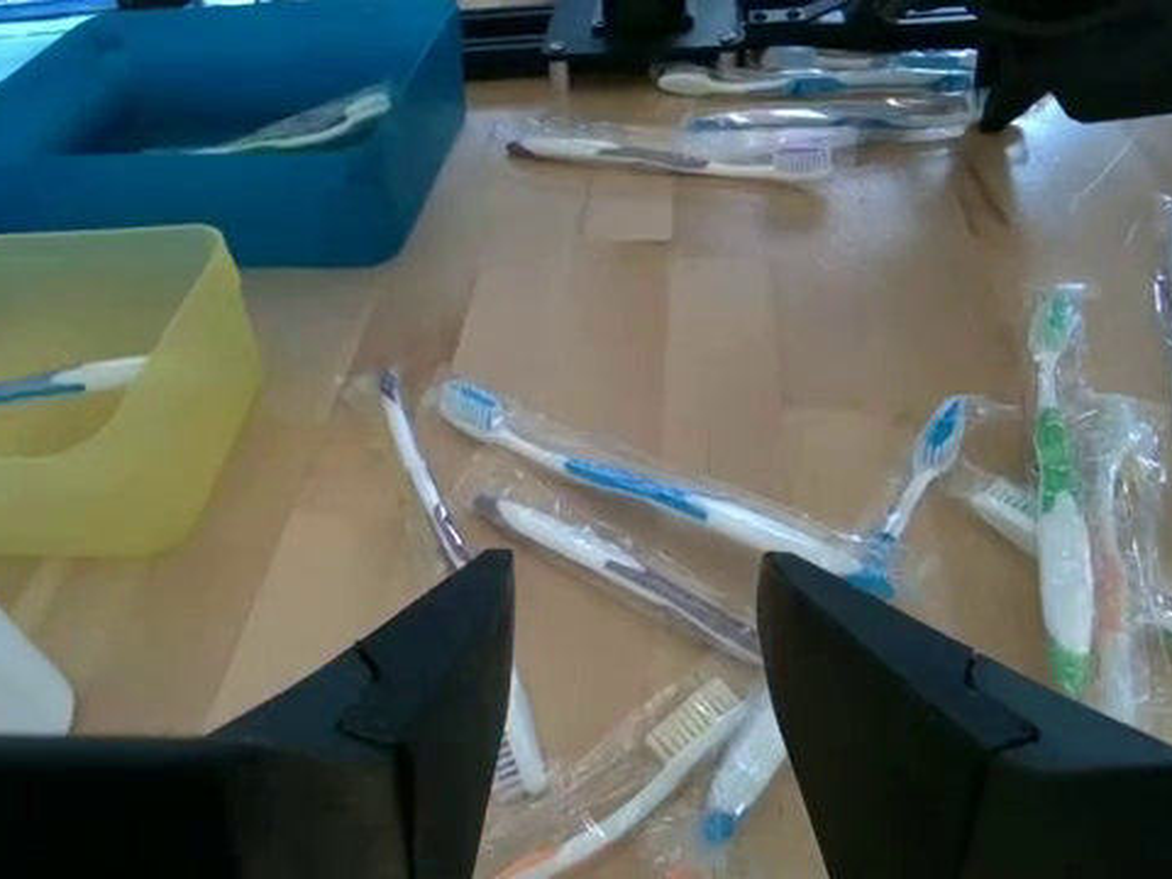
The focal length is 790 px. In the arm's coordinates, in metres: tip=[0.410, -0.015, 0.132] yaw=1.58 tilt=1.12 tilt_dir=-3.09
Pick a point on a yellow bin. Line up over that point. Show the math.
Yellow bin: at (42, 504)
Where the gripper would land: (647, 878)
Offset right in the image ≈ -0.199 m
Offset up in the image ≈ 0.111 m
Image right, in the arm's axes = (cos(yaw), sin(yaw)) = (cos(1.58), sin(1.58)) = (-0.009, 1.000)
Image up, in the arm's axes = (-sin(yaw), cos(yaw)) = (-1.000, -0.009)
Move = offset right × image right + offset up × image up = -0.199 × (-0.009, 1.000) + 0.111 × (-1.000, -0.009) = (-0.109, -0.200) m
Target = tip + move = (0.410, -0.015) + (-0.109, -0.200) = (0.301, -0.215) m
Length of the move = √((-0.109)² + (-0.200)²) = 0.228 m
Already lined up (within 0.02 m)? 0.228 ≥ 0.02, so no
